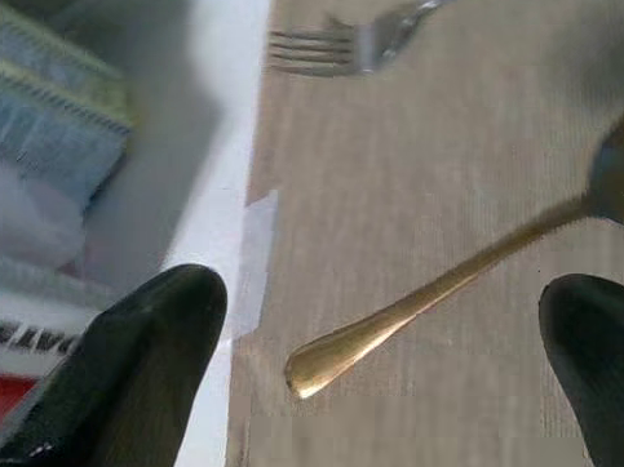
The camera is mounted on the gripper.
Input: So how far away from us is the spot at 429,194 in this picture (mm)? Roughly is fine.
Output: about 194 mm
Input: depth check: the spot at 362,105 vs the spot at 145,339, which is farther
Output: the spot at 362,105
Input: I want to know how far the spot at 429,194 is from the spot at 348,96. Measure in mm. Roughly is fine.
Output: about 68 mm
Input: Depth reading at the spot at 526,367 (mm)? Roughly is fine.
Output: about 154 mm
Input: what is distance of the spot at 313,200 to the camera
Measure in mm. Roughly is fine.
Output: about 233 mm
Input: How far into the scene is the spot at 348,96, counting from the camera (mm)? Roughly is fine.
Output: about 235 mm
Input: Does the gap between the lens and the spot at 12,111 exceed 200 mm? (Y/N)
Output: Y
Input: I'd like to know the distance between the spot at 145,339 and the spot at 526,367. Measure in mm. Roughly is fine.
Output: about 123 mm
